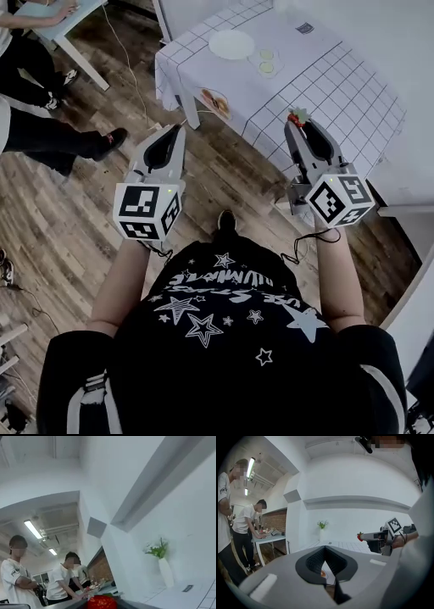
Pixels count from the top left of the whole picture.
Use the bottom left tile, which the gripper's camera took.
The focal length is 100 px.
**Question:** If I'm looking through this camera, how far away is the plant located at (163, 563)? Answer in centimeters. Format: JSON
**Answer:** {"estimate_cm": 55.2}

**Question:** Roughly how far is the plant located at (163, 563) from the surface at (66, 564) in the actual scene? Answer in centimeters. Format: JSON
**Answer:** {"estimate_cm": 139.1}

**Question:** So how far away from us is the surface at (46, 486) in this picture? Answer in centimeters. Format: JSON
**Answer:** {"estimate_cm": 127.3}

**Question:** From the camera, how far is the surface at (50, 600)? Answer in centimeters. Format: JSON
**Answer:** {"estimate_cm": 100.9}

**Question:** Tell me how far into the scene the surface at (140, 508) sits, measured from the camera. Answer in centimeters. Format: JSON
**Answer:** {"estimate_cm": 86.5}

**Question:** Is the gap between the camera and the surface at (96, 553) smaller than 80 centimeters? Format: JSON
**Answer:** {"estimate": false}

